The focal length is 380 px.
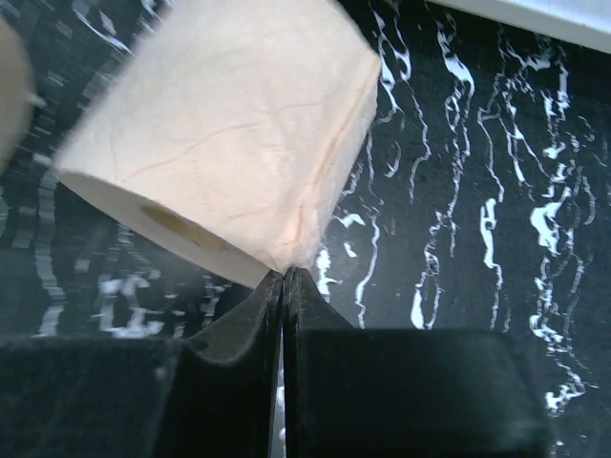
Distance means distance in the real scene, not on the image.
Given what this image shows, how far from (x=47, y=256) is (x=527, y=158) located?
34.0 centimetres

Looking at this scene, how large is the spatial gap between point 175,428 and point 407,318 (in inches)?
9.33

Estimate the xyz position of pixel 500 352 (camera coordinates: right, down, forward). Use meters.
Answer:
(0.018, 0.011, 0.034)

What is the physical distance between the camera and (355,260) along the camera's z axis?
0.825ft

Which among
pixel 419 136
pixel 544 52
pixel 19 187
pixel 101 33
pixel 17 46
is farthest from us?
pixel 544 52

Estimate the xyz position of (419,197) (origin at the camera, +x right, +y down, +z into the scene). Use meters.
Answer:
(0.081, -0.025, 0.268)

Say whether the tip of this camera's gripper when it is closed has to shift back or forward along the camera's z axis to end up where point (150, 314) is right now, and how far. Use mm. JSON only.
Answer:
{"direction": "forward", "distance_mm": 68}

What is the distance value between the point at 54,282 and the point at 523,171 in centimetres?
33.2

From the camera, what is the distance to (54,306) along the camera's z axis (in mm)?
207

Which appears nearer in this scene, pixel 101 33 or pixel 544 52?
pixel 101 33

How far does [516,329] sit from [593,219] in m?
0.118

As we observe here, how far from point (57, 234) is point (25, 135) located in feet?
0.198

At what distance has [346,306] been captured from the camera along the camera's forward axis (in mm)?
246

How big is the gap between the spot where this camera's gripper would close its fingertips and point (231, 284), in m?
0.091

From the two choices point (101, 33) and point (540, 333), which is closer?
point (101, 33)

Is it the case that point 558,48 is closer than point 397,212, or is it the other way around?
point 397,212

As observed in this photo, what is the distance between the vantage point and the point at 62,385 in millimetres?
31

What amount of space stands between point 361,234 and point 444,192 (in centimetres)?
7.3

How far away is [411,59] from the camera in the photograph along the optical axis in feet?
0.922

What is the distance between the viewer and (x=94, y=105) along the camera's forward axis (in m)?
0.224

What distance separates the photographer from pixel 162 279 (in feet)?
0.726

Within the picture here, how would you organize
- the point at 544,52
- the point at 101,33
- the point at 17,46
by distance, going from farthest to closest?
the point at 544,52 → the point at 101,33 → the point at 17,46

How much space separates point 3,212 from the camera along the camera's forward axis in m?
0.206

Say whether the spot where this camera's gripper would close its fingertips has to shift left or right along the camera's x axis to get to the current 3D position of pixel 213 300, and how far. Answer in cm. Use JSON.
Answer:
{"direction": "left", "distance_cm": 4.8}

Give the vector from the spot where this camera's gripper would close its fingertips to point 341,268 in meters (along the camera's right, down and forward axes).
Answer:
(0.031, 0.007, 0.099)

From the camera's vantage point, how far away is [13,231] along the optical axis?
0.676ft

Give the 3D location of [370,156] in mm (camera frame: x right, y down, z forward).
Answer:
(45, -53, 263)
